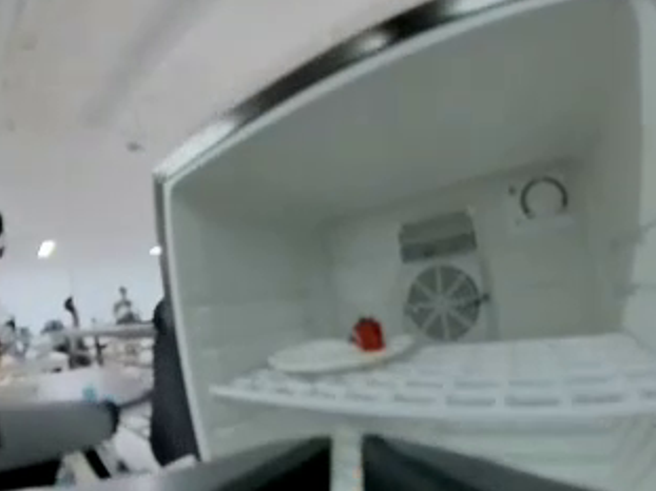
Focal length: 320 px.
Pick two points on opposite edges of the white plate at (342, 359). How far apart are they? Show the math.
Actual span ≈ 13.5 cm
Edge pixels: (270, 359), (403, 352)
Span in pixels = √((403 - 270)² + (359 - 352)²) = 133 px
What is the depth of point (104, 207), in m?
2.911
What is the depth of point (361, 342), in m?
0.320
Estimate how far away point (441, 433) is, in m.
0.356
